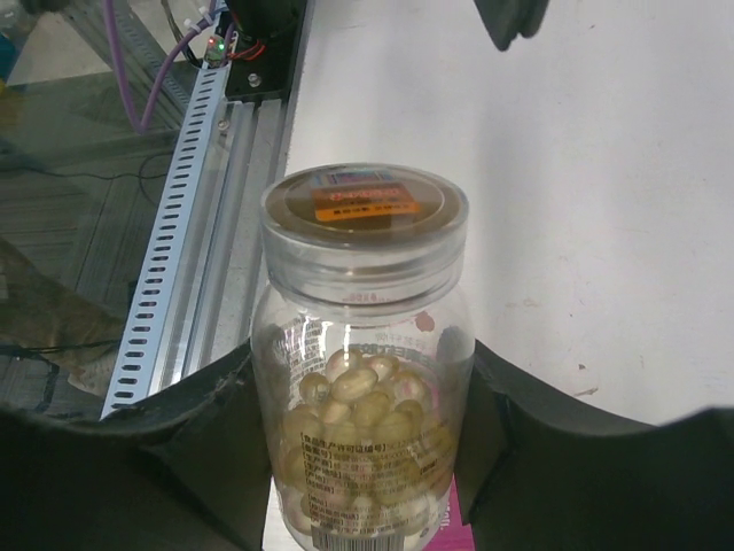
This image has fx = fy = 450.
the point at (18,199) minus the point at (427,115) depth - 116.0 cm
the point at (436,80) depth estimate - 40.7 cm
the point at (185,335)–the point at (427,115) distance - 28.0 cm
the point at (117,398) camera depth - 35.7 cm
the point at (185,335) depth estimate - 36.5 cm
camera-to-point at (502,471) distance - 8.2 cm
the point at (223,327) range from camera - 36.2 cm
